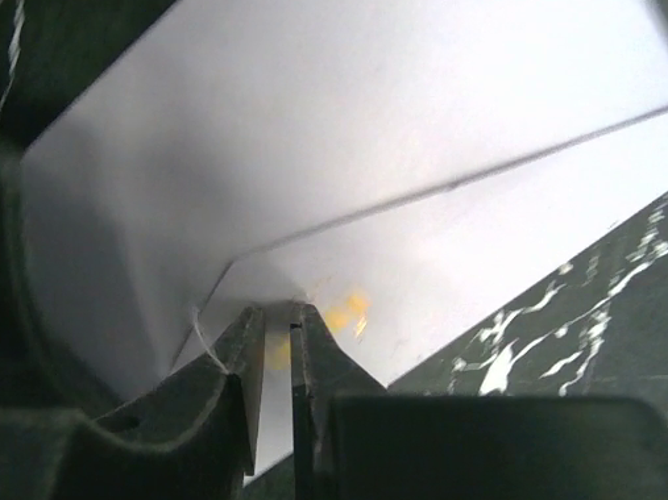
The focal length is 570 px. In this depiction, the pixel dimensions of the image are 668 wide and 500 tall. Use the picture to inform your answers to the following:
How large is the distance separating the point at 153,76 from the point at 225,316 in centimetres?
6.2

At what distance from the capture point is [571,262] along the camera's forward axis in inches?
6.14

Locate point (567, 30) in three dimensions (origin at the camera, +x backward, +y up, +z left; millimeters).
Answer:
(-131, 49, -52)

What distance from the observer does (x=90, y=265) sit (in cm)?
14.1

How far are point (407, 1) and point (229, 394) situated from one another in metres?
0.090

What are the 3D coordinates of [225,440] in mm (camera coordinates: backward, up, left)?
(-87, -29, 17)

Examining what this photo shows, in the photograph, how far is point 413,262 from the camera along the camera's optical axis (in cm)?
14.9

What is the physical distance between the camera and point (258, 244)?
143mm

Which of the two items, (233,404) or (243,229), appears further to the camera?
(243,229)

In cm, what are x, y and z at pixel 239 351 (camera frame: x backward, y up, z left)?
(-10.8, -1.9, 1.8)

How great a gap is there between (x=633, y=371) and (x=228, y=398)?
13.6cm

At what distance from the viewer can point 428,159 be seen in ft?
0.456

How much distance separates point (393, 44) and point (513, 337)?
8.8cm

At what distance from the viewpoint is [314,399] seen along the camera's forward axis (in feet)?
0.269

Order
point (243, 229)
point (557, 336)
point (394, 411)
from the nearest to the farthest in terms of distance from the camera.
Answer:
point (394, 411)
point (243, 229)
point (557, 336)

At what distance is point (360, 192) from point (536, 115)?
46 mm

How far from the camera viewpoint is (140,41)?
122mm

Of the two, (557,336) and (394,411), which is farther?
(557,336)

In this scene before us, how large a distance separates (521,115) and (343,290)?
0.061 m

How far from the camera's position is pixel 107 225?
0.450 ft

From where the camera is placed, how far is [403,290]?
152 mm

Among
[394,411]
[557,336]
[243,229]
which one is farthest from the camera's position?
[557,336]

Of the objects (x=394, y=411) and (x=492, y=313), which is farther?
(x=492, y=313)
